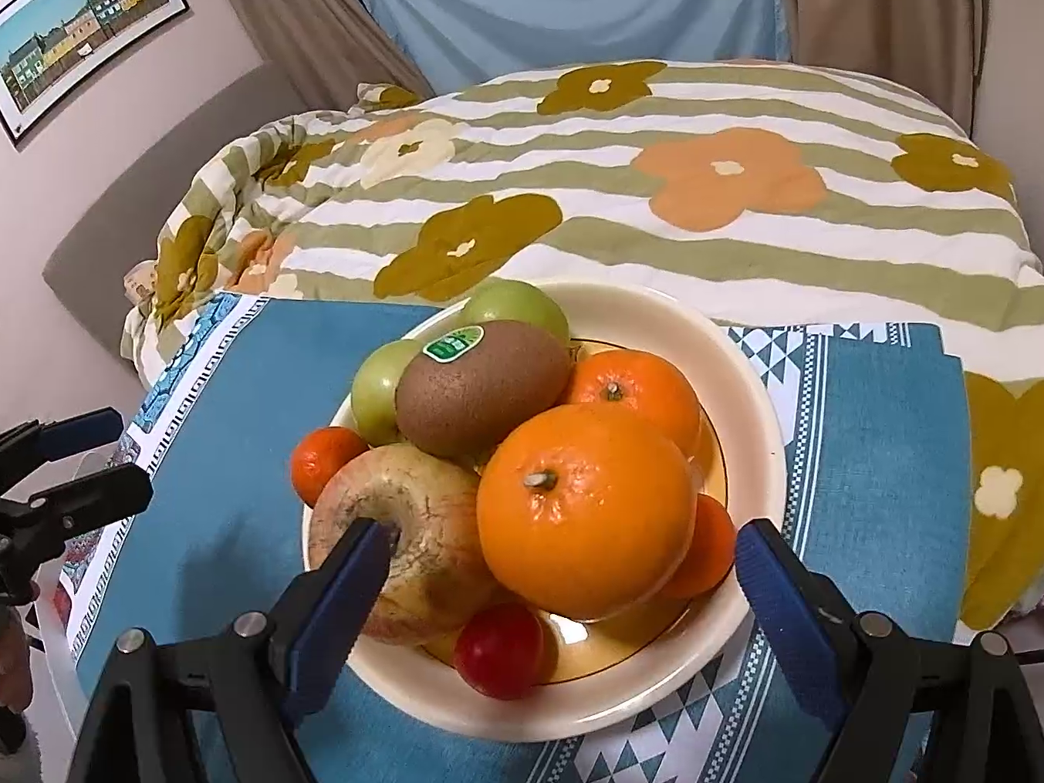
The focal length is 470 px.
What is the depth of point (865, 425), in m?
0.171
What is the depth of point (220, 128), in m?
1.048
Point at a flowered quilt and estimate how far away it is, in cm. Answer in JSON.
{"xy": [761, 193], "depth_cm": 55.9}
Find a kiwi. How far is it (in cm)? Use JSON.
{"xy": [474, 384], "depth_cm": 14.6}
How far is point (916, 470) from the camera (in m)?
0.151
